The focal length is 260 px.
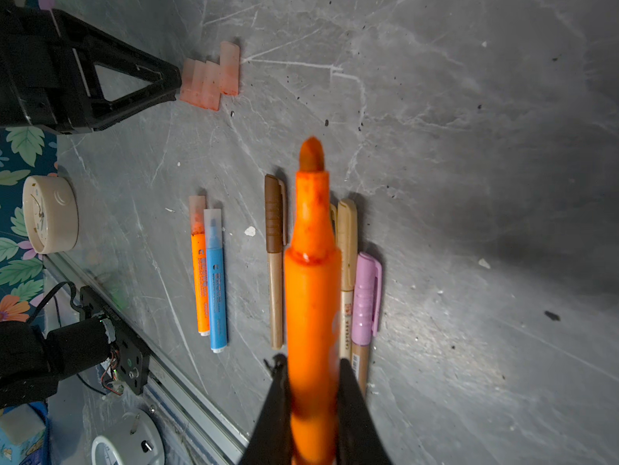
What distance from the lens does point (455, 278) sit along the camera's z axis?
0.154m

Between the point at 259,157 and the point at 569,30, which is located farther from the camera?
the point at 259,157

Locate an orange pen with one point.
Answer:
(311, 290)

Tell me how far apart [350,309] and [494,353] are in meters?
0.083

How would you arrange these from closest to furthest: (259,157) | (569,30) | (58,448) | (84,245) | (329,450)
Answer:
1. (329,450)
2. (569,30)
3. (259,157)
4. (84,245)
5. (58,448)

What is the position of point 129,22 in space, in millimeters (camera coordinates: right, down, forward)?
(-214, -232, 299)

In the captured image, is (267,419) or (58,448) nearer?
(267,419)

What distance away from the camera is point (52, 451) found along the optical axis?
63.2 cm

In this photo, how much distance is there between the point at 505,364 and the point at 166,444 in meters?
0.399

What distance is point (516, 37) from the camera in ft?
0.421

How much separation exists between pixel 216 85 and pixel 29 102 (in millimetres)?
124

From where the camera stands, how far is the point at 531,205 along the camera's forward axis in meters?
0.133

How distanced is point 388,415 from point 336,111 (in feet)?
0.661

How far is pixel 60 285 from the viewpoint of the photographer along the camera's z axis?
0.405m

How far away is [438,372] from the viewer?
165mm

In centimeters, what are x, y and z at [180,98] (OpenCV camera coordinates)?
(-12.7, -12.3, 25.0)

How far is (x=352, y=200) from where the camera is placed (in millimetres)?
176

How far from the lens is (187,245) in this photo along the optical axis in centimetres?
28.4
